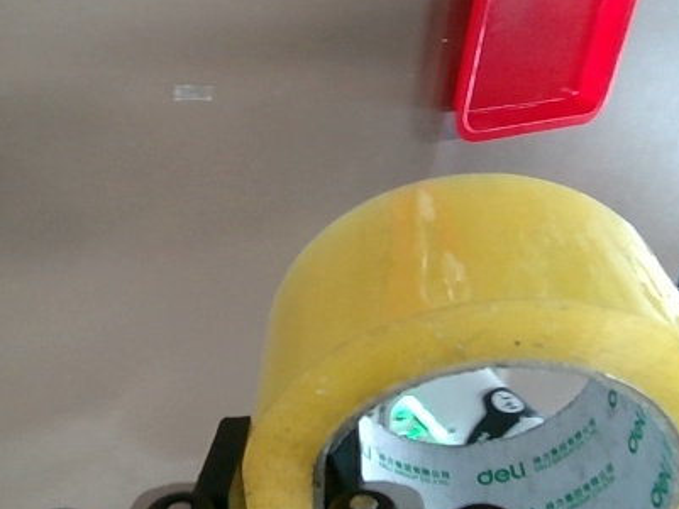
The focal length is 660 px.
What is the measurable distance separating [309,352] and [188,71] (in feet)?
1.41

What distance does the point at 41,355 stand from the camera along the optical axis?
555 mm

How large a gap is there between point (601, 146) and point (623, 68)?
0.11m

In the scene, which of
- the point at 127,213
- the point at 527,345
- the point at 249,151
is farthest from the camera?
the point at 249,151

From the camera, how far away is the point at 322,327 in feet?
0.42

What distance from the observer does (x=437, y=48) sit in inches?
25.56

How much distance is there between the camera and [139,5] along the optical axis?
18.07 inches

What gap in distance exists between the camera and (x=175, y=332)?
2.061 ft

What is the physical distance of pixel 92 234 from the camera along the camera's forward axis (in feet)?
1.73

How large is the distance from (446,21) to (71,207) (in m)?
0.39

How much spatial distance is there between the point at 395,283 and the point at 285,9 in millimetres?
458

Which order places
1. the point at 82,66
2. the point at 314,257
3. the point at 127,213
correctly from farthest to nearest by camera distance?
1. the point at 127,213
2. the point at 82,66
3. the point at 314,257

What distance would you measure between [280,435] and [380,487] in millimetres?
49

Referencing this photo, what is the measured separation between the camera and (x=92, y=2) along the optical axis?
0.44 m

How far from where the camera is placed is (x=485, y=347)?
11.9cm

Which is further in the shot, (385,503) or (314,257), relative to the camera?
(314,257)

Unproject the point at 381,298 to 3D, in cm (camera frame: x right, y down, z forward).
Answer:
(0.8, 0.8, 12.3)

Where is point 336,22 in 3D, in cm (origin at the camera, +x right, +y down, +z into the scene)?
(-0.3, -20.4, 56.4)

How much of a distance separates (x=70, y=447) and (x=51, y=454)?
17mm

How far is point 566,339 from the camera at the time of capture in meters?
0.12

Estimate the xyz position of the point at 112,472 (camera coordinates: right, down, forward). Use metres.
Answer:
(-0.228, 0.218, 0.670)

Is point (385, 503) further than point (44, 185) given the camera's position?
No

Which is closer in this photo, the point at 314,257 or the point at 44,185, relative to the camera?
the point at 314,257
